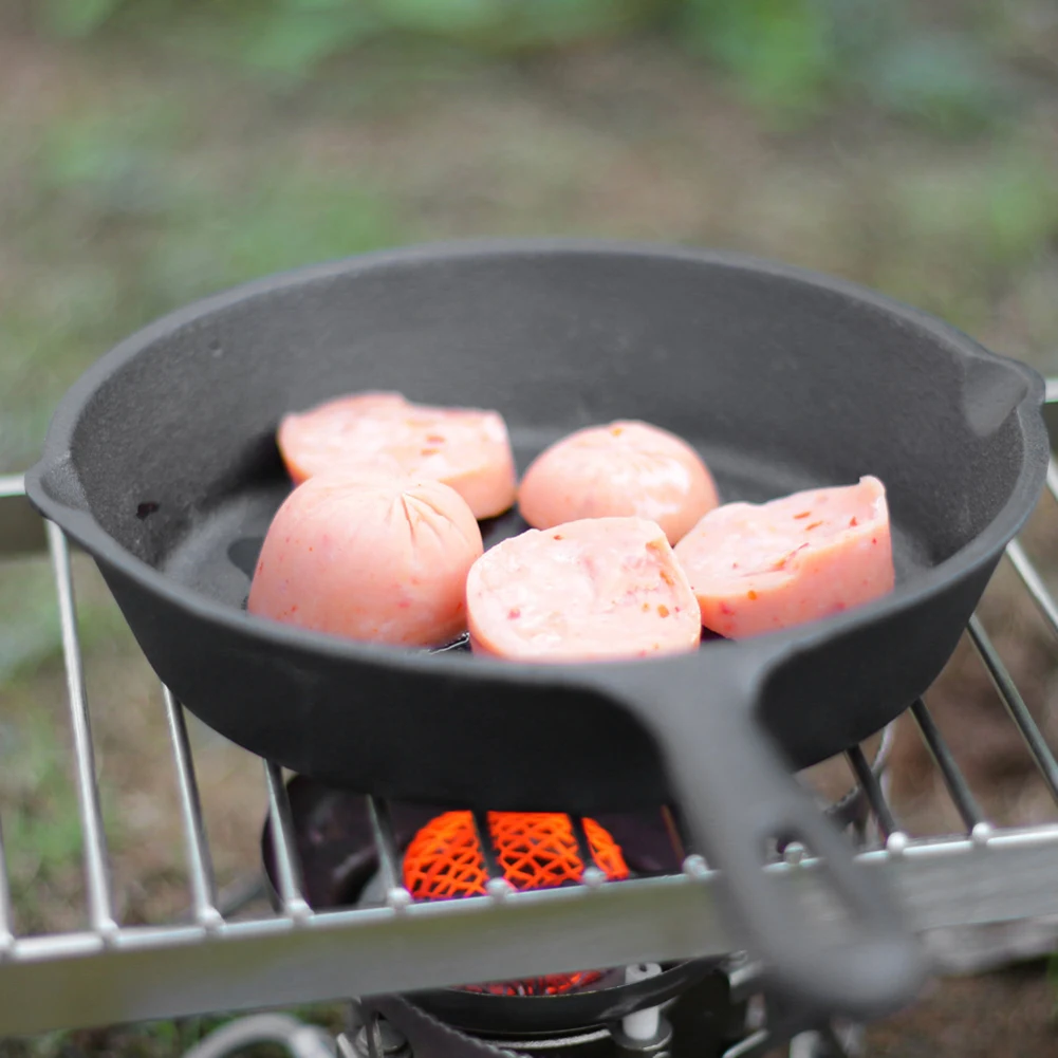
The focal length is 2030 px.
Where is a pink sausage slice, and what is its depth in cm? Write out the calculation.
Pixel: (404, 445)
Edges: (279, 426), (512, 462)
Span in pixels = √((512 - 279)² + (462 - 426)²) = 236 px
Actual span ≈ 5.4 cm
Depth = focal length · actual span / span in pixels = 2030 · 5.4 / 236 = 46.4 cm
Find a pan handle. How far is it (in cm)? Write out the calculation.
Pixel: (756, 815)
Edges: (664, 669), (879, 1015)
Span in pixels = √((879 - 664)² + (1015 - 669)²) = 407 px
Actual span ≈ 6.3 cm
Depth = focal length · actual span / span in pixels = 2030 · 6.3 / 407 = 31.4 cm
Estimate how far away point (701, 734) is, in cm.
33.0
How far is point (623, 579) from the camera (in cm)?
39.6
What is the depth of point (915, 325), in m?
0.459
